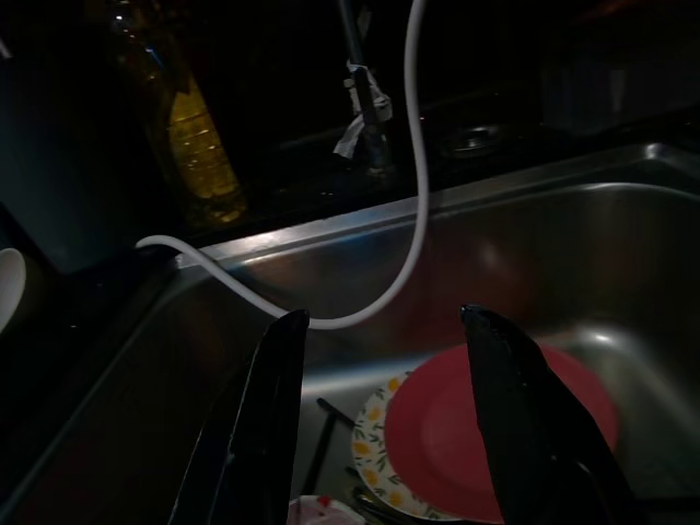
Query: Guess how far pixel (x=349, y=348) is from the lens. (Unit: cm)
Result: 53.2 cm.
Query: What is the Euclidean distance between pixel (x=279, y=252) and pixel (x=617, y=210) in cm?
Result: 33.5 cm.
Query: how far away is pixel (x=279, y=252) from the camera in this shot
(Unit: cm)
Result: 47.4 cm.
Query: How far from the camera would you say pixel (x=78, y=166) is in cm?
Result: 45.7 cm.
Query: What depth does the camera see pixel (x=628, y=252) at in cm?
Result: 42.2 cm.
Query: What's the length of the vector from pixel (x=574, y=116) to pixel (x=628, y=252) in cm?
Result: 14.3 cm.
